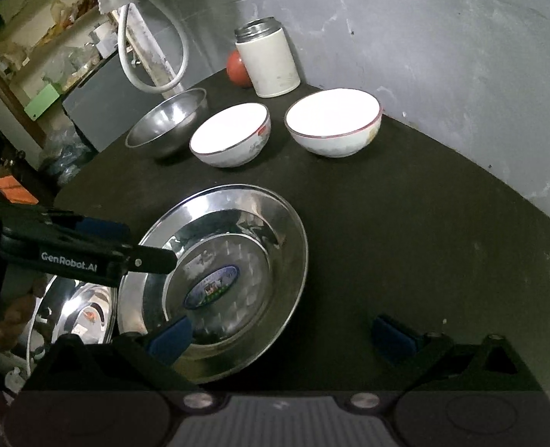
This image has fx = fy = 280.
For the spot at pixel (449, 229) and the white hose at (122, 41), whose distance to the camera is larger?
The white hose at (122, 41) is the farther one.
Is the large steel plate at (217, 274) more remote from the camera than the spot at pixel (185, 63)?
no
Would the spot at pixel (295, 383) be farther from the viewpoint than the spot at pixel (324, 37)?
no
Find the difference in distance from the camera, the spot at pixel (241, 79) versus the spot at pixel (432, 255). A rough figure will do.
238 millimeters more distance.
